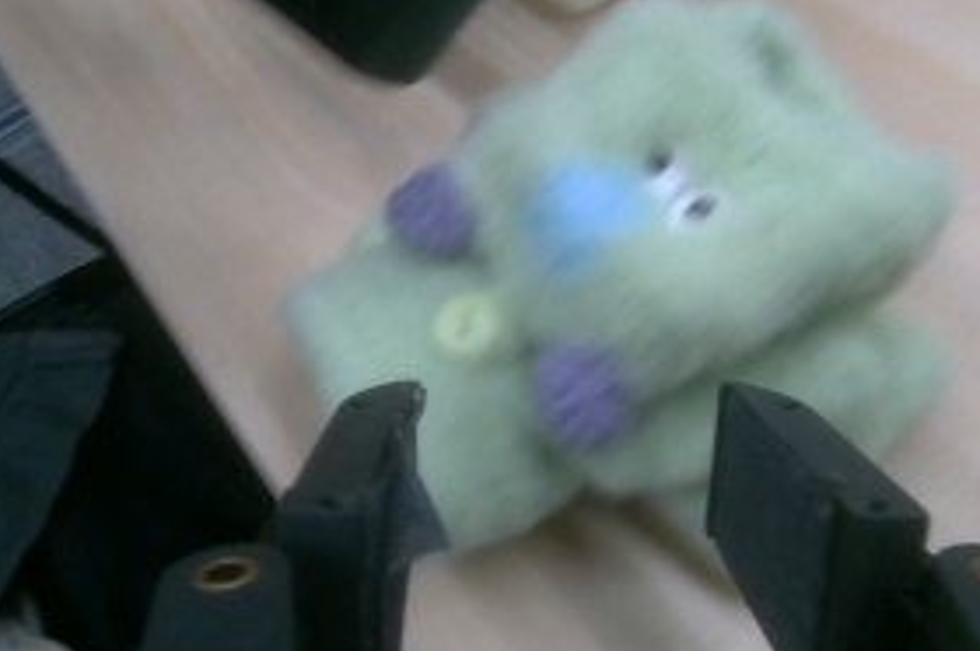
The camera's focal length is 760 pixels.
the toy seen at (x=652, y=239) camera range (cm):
12
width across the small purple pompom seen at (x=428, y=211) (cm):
1
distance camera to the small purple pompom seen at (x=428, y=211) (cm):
12
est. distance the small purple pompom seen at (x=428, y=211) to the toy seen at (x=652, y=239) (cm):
3
